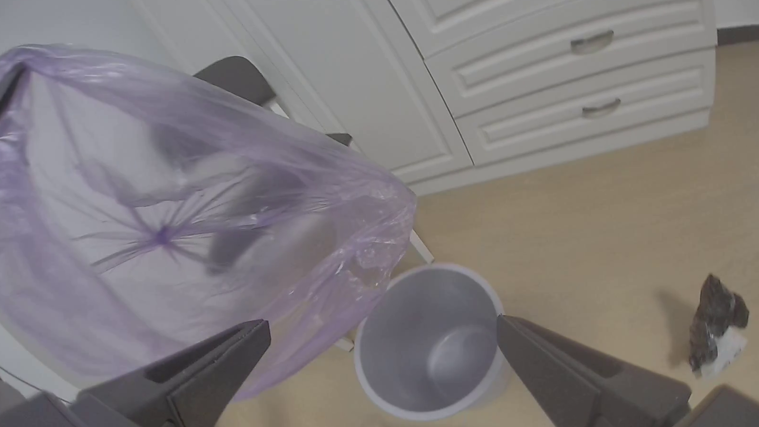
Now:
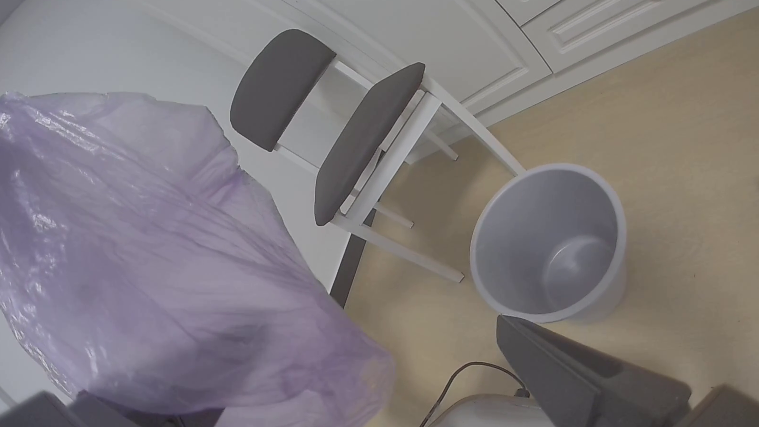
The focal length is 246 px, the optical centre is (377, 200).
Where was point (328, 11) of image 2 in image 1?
[281, 51]
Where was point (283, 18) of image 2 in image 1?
[236, 42]
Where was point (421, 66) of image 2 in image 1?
[348, 138]
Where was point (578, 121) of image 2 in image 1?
[487, 213]
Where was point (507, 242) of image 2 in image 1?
[396, 327]
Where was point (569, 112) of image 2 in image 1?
[481, 204]
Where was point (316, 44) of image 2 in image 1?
[260, 79]
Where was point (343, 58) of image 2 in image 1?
[281, 100]
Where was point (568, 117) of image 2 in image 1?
[478, 208]
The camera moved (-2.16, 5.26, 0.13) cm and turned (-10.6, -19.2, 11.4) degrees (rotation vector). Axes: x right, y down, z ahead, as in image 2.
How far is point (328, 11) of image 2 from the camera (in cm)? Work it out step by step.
In image 1: (281, 51)
Lens distortion: too large to triangulate
Depth by eye ≈ 62.2 cm
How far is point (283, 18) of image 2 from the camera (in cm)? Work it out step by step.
In image 1: (236, 42)
Lens distortion: too large to triangulate
Depth by eye ≈ 66.9 cm
